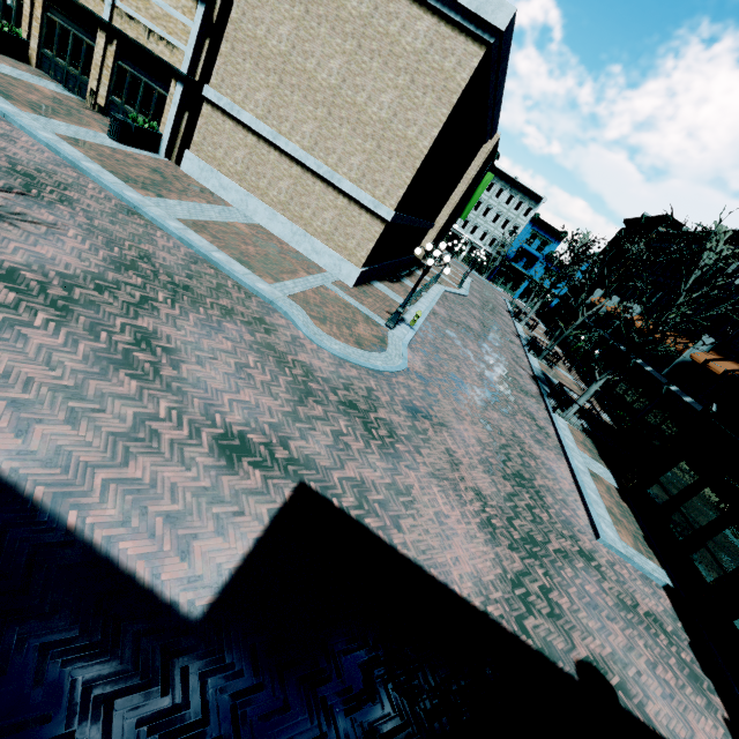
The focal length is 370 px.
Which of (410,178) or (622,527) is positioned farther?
(410,178)

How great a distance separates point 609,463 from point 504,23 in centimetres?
1673

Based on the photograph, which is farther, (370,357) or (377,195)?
(377,195)

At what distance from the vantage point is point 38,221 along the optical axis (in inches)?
317

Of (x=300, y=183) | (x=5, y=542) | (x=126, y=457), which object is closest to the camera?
(x=5, y=542)

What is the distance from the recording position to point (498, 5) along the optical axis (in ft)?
38.2

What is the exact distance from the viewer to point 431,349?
15.7m

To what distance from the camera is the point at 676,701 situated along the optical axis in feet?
22.4

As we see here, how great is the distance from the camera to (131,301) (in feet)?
24.8

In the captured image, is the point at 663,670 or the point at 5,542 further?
the point at 663,670

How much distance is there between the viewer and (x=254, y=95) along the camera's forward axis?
48.3 ft

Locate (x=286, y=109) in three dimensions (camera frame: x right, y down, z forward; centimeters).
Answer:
(-326, -1027, 1457)

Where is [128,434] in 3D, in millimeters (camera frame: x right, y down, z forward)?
(-3400, 921, 5219)

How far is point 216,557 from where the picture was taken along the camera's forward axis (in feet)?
14.9

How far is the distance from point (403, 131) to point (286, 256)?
6390mm

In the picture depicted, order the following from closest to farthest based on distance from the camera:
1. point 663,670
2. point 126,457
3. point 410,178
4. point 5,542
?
point 5,542, point 126,457, point 663,670, point 410,178

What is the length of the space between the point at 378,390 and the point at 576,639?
6.58 meters

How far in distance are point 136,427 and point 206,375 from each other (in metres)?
1.81

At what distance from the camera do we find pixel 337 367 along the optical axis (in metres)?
10.0

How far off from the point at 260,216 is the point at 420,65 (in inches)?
328

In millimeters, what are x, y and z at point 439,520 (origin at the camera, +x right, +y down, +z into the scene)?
(1382, 2981, 7309)

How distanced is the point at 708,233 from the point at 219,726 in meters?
18.9

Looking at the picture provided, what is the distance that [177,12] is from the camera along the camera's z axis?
14.5 metres
